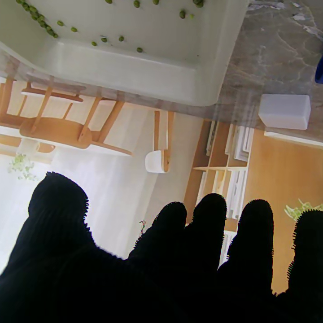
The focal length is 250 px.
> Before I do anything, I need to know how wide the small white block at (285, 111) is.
Approx. 6.3 cm
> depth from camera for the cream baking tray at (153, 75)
Approx. 29.0 cm
